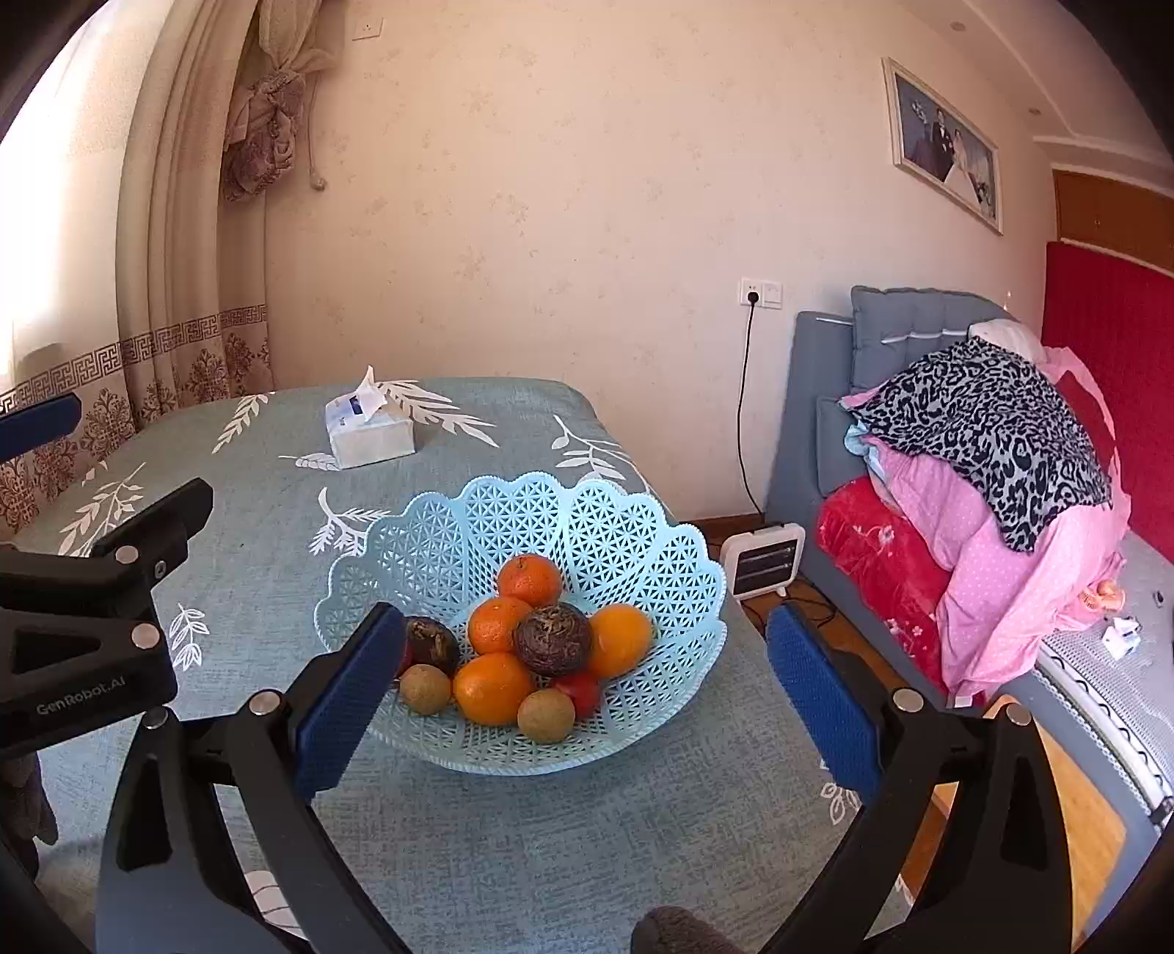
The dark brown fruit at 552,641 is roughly 1.4 inches across.
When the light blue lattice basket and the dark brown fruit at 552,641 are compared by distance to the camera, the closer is the dark brown fruit.
